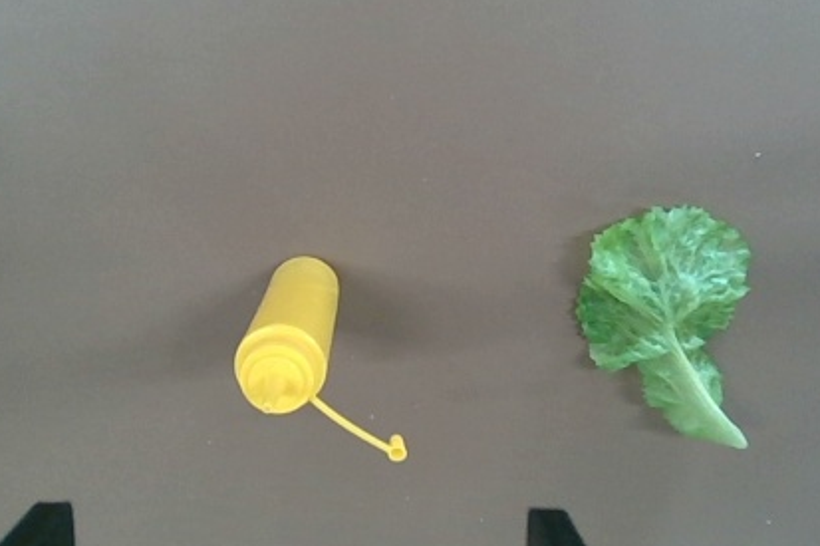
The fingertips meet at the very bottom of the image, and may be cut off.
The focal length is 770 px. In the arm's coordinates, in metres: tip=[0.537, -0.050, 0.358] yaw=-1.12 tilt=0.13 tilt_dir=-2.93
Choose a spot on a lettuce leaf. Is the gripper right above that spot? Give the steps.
Lettuce leaf: at (664, 282)
Going straight down, the gripper lands at: (353, 202)
Offset right in the picture ≈ 0.204 m
Offset up in the picture ≈ -0.051 m
Picture right, in the arm's axes = (cos(yaw), sin(yaw)) = (cos(-1.12), sin(-1.12)) = (0.436, -0.900)
Picture up, in the arm's axes = (-sin(yaw), cos(yaw)) = (0.900, 0.436)
Move = offset right · picture right + offset up · picture up = 0.204 · (0.436, -0.900) + (-0.051) · (0.900, 0.436) = (0.043, -0.206) m
Goal = tip + move = (0.537, -0.050) + (0.043, -0.206) = (0.580, -0.256) m
Length of the move = √(0.043² + (-0.206)²) = 0.210 m
Lined up (within 0.02 m)? 0.210 ≥ 0.02, so no
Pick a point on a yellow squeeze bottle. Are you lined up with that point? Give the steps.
Yellow squeeze bottle: at (280, 360)
Going straight down, the gripper lands at: (353, 202)
Offset right in the picture ≈ -0.032 m
Offset up in the picture ≈ -0.051 m
Picture right, in the arm's axes = (cos(yaw), sin(yaw)) = (cos(-1.12), sin(-1.12)) = (0.436, -0.900)
Picture up, in the arm's axes = (-sin(yaw), cos(yaw)) = (0.900, 0.436)
Move = offset right · picture right + offset up · picture up = -0.032 · (0.436, -0.900) + (-0.051) · (0.900, 0.436) = (-0.060, 0.007) m
Goal = tip + move = (0.537, -0.050) + (-0.060, 0.007) = (0.477, -0.043) m
Length of the move = √((-0.060)² + 0.007²) = 0.060 m
Lined up (within 0.02 m)? 0.060 ≥ 0.02, so no
